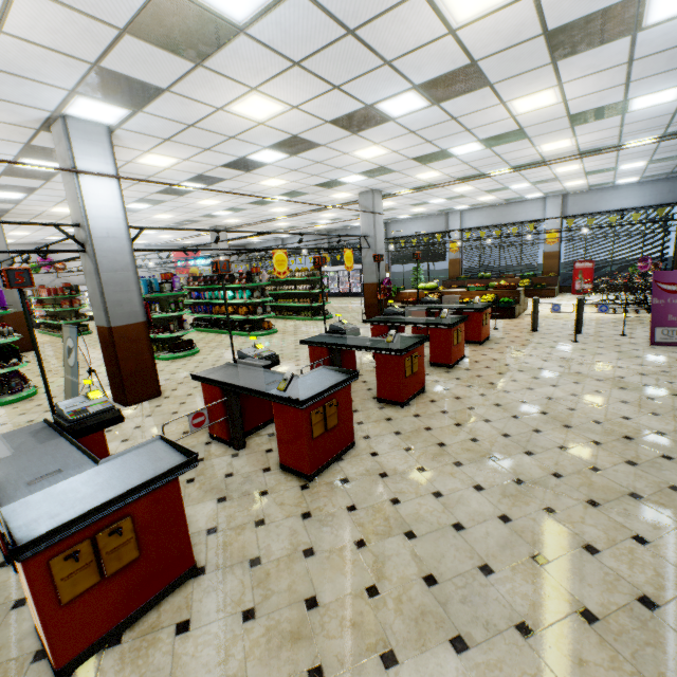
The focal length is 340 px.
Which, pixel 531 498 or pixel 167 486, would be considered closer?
pixel 167 486

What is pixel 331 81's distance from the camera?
5035 mm

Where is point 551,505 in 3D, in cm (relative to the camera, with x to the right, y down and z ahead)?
(200, 156, 317)

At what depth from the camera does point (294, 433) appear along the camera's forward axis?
372 centimetres

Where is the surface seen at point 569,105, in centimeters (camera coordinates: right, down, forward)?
(444, -448, 650)

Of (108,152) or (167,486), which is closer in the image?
(167,486)

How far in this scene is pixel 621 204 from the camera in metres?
16.0

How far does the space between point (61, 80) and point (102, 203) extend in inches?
71.4

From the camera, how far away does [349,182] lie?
37.0 feet

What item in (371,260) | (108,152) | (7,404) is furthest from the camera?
(371,260)

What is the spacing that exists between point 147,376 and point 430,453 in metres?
5.55

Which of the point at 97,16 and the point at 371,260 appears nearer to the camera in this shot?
the point at 97,16

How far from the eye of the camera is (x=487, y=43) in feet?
14.5

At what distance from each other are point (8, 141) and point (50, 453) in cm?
672

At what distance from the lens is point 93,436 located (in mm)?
3352

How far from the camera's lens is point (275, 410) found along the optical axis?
3.84 m

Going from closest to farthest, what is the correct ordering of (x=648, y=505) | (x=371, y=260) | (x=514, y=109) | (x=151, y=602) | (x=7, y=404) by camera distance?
1. (x=151, y=602)
2. (x=648, y=505)
3. (x=514, y=109)
4. (x=7, y=404)
5. (x=371, y=260)

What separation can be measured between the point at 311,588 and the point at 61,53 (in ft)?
20.4

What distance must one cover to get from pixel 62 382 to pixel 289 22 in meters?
9.17

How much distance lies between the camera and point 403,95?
562 centimetres

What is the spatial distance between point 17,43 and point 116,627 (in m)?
5.81

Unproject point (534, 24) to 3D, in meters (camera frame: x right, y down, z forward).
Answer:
(2.38, -3.81, 4.11)

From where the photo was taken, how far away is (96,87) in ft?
15.4
